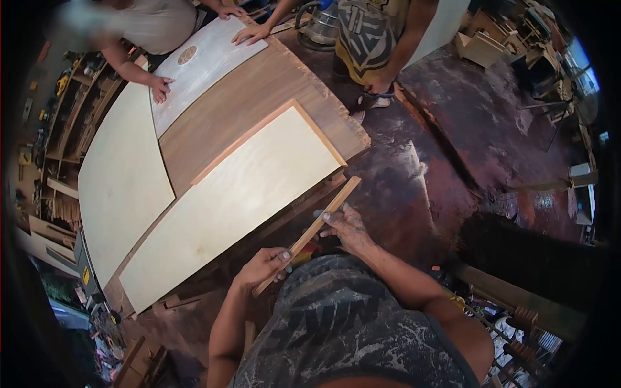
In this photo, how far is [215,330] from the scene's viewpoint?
0.32 m

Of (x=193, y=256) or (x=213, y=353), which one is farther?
(x=193, y=256)

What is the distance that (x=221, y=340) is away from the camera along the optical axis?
30.6cm

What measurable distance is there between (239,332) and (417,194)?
1357 millimetres

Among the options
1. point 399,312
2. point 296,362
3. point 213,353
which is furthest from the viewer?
point 213,353

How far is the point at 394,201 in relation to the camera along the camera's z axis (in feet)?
4.21

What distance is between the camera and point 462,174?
1235mm

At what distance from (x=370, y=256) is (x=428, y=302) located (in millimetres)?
167

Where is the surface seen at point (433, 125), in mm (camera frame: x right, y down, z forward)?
(1013, -529, 1350)

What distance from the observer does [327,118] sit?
0.52 metres

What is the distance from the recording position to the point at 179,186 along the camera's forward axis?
54.8 centimetres

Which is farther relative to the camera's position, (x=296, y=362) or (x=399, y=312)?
(x=399, y=312)

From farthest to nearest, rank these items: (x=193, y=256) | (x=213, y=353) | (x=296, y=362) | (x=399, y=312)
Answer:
(x=193, y=256)
(x=213, y=353)
(x=399, y=312)
(x=296, y=362)

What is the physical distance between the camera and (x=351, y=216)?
439mm

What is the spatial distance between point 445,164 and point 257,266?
151.2cm

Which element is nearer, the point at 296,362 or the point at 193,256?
the point at 296,362

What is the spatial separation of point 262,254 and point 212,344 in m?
0.26

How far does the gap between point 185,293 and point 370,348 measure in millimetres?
1445

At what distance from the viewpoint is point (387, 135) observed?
1.35 metres

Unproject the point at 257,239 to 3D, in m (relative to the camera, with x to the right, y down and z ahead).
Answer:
(-0.326, 0.301, 1.166)

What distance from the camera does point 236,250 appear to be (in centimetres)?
117.9

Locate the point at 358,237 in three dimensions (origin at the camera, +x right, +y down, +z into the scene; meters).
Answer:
(0.100, 0.099, 0.404)

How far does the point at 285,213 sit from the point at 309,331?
948 millimetres
